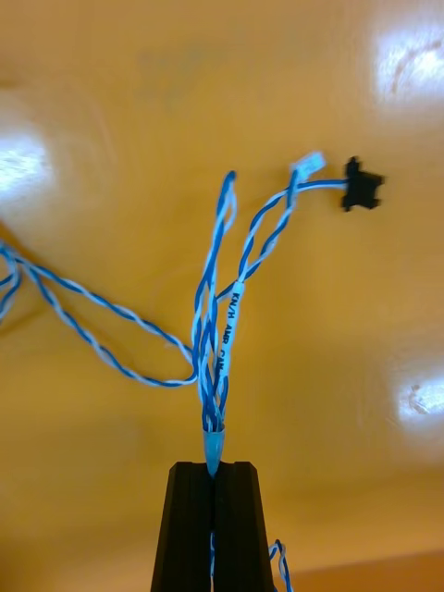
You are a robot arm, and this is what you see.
Prompt: Work out how far the surface at 330,105 is from the camera's viewpoint. (Unit: m) Just the number.
Response: 0.102

Prompt: Distance of the surface at 302,265 relative to the surface at 345,443? (Unit: m) Just the number.
Response: 0.074

Prompt: Not the pixel distance, the real one: how far is the surface at 300,426 from the surface at 82,345? (Unit: m) Just the number.
Response: 0.085

Prompt: In the actual world, the surface at 330,105 is how far from the surface at 351,247? (Unit: m) Just the number.
Response: 0.042

Prompt: What depth does the camera see the surface at 82,345 at? (Unit: m) Just the number.
Response: 0.125

